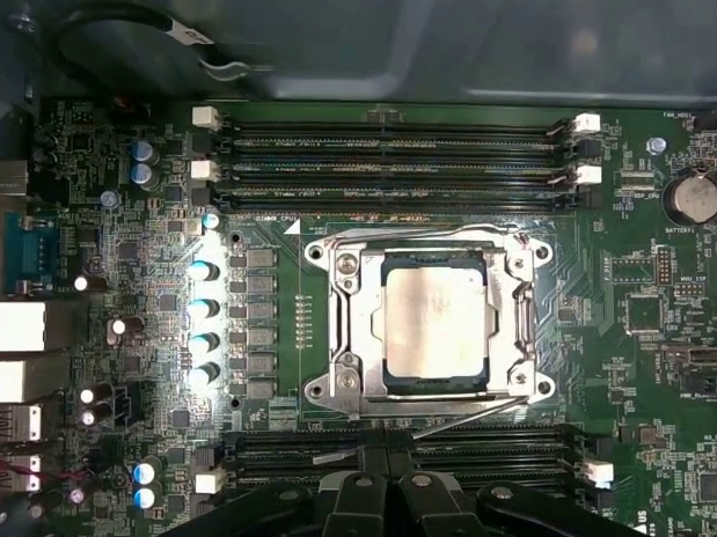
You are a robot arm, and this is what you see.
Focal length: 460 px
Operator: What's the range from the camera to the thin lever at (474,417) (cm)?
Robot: Its depth is about 18.8 cm.
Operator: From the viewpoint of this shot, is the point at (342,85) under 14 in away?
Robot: yes
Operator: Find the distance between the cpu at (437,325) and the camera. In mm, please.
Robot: The camera is 182 mm from the cpu at (437,325).
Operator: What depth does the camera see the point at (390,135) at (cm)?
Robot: It's roughly 18.9 cm from the lens.
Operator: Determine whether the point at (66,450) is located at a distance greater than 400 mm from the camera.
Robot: no
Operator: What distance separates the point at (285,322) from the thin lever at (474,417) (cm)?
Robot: About 8.7 cm apart.
